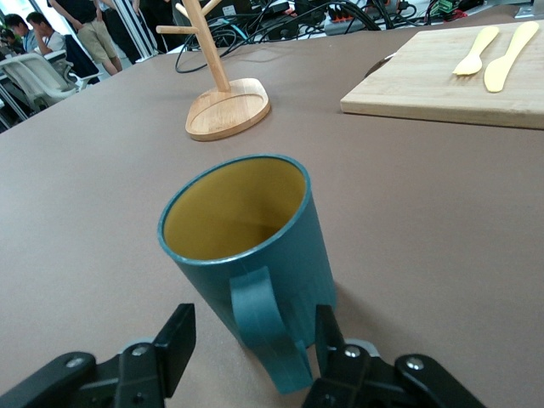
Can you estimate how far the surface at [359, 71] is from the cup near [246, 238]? About 40.2 cm.
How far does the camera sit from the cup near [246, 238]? About 22.4 cm.
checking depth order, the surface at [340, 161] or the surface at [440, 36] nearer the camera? The surface at [340, 161].
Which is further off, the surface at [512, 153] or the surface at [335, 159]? The surface at [335, 159].
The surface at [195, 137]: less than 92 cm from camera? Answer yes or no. Yes.
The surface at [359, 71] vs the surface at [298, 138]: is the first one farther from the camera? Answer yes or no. Yes.
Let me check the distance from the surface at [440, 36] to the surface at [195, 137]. About 38.9 cm.
